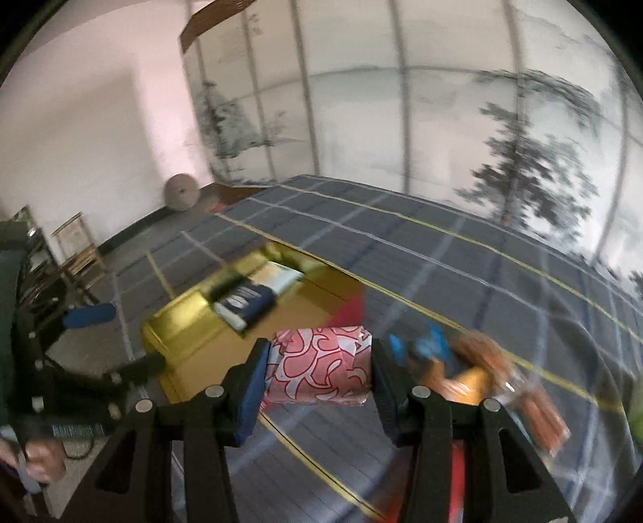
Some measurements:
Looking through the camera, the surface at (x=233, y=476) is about 0.164 meters away.
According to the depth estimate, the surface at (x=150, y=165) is 2.225 meters from the camera.
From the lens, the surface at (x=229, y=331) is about 0.305 meters away.
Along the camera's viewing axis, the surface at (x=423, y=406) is 0.071 meters out.
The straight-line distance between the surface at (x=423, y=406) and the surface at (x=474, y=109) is 1.007 meters.
